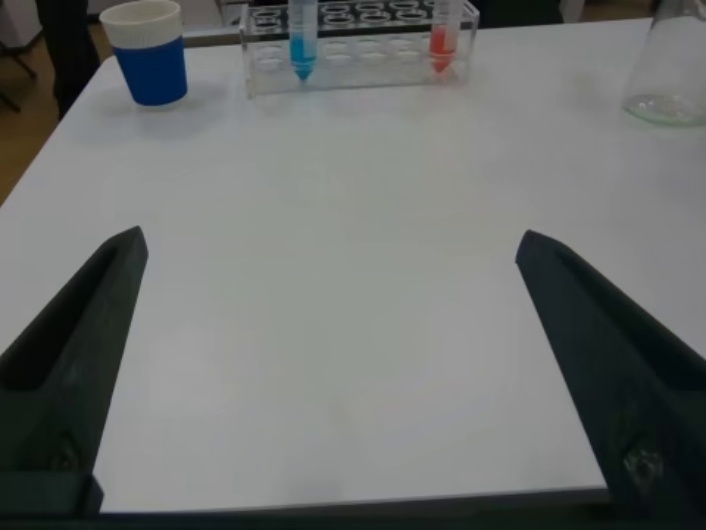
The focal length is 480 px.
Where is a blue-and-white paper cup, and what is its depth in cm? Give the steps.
Location: (150, 86)
Opposite edges: (117, 56), (183, 50)
Size in pixels = √((183 − 117)² + (56 − 50)²) = 66 px
Real size ≈ 6.4 cm
Depth = focal length × real size ÷ size in pixels = 480 × 6.4 ÷ 66 = 46.5 cm
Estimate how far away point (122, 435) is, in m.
0.24
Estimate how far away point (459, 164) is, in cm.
40.0
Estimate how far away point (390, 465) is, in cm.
22.0
